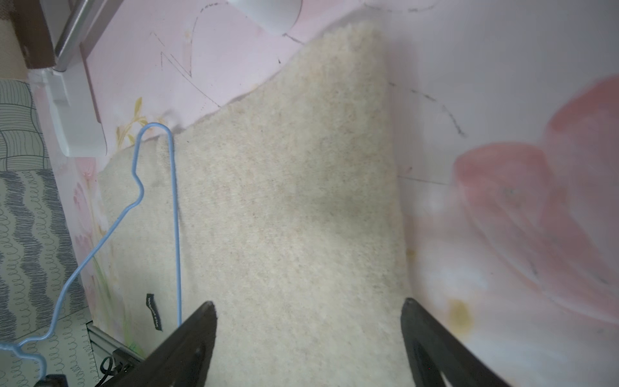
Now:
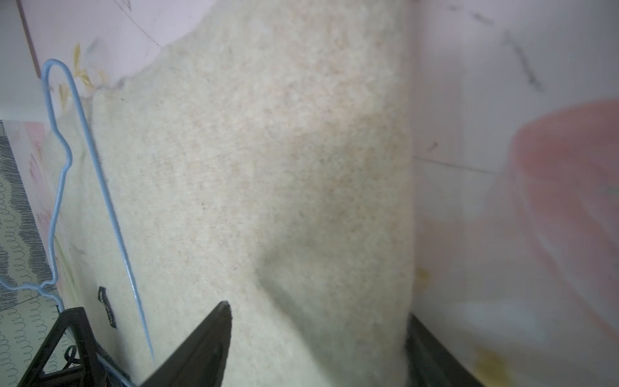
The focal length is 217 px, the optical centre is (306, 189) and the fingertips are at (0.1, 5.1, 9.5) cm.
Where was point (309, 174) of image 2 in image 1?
[336, 189]
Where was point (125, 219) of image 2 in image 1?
[181, 232]
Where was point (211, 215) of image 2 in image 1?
[261, 222]
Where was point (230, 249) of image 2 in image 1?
[275, 246]
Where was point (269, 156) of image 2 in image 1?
[308, 179]
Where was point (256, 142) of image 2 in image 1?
[298, 170]
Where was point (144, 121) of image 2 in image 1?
[207, 156]
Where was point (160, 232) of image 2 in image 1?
[215, 239]
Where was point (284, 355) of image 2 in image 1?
[319, 319]
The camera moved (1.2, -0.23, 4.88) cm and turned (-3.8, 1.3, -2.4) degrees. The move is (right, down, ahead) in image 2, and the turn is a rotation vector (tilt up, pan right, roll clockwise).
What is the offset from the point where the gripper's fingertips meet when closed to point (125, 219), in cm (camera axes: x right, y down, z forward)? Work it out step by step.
Same point in image 1: (181, 232)
Lens distortion: small
Without the rotation = (181, 232) rotated by (3.8, -1.3, 2.4) degrees = (174, 212)
Disparity in x = 174 − 125 = 49 px
Pixels from centre = 174 − 306 = -132 px
Depth = (focal length × move right − pixels from centre × move ahead) / disparity = (217 × 1.2 − (-132) × 4.88) / 49 = (260.4 − (-644.16)) / 49 = 904.56 / 49 = 18.5 cm
Right of the camera ≈ -15.5 cm
Down from the camera ≈ 2.4 cm
From the fingertips = (right, down, depth) − fingertips = (-15.5, 2.4, 18.5) − (0.1, 5.1, 9.5) = (-15.6, -2.7, 9.0) cm
Would the fingertips close on that exact spot? no
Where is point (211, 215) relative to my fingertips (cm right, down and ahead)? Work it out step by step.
Same point in image 1: (261, 222)
Lens distortion: small
Without the rotation = (261, 222) rotated by (3.8, -1.3, 2.4) degrees = (255, 206)
Disparity in x = 255 − 211 = 44 px
Pixels from centre = 255 − 306 = -51 px
Depth = (focal length × move right − pixels from centre × move ahead) / disparity = (217 × 1.2 − (-51) × 4.88) / 44 = (260.4 − (-248.88)) / 44 = 509.28 / 44 = 11.6 cm
Right of the camera = (x − centre x) × depth / focal length = (211 − 306) × 11.6 / 217 = -5.1 cm
Down from the camera = (y − centre y) × depth / focal length = (215 − 189) × 11.6 / 217 = 1.4 cm
From the fingertips = (right, down, depth) − fingertips = (-5.1, 1.4, 11.6) − (0.1, 5.1, 9.5) = (-5.2, -3.7, 2.1) cm
Would the fingertips close on that exact spot? no
